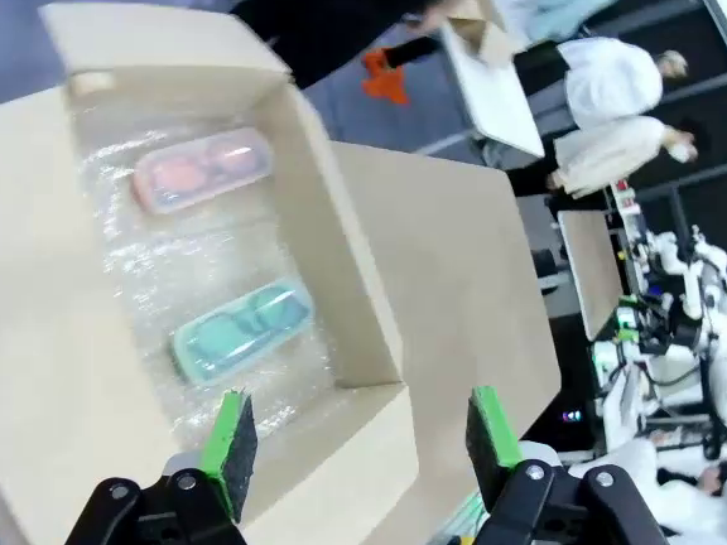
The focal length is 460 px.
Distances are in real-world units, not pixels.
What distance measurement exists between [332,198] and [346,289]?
0.325 ft

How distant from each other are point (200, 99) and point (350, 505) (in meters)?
0.418

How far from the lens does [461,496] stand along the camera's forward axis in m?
0.672

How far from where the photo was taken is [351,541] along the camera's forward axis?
0.377 meters

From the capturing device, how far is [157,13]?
14.70 inches

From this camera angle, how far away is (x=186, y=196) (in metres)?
0.416

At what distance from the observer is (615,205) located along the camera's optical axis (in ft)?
13.121

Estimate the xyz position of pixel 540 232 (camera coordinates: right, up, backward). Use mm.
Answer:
(1430, 324, -3501)

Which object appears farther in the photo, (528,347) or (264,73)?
(528,347)

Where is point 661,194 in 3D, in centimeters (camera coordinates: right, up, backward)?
(303.3, 80.1, -392.4)

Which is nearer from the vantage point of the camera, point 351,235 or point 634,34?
point 351,235

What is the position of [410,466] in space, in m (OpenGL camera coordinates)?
(0.053, -0.215, -0.477)

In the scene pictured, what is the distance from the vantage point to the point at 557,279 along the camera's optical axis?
1.999 m

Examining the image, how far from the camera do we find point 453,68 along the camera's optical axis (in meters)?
1.149

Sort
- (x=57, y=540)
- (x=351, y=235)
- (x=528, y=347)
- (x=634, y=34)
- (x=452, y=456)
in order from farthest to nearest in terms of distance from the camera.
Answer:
(x=634, y=34), (x=528, y=347), (x=452, y=456), (x=351, y=235), (x=57, y=540)

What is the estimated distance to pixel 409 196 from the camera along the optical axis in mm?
755

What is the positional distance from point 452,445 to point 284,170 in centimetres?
48.9

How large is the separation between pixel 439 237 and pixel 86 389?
646 millimetres

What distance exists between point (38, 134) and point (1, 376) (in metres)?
0.162

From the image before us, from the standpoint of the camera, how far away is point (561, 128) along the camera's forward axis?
9.899ft

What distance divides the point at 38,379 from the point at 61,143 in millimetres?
160

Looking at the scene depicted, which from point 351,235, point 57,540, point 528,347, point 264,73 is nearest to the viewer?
point 57,540

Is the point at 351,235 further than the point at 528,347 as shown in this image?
No
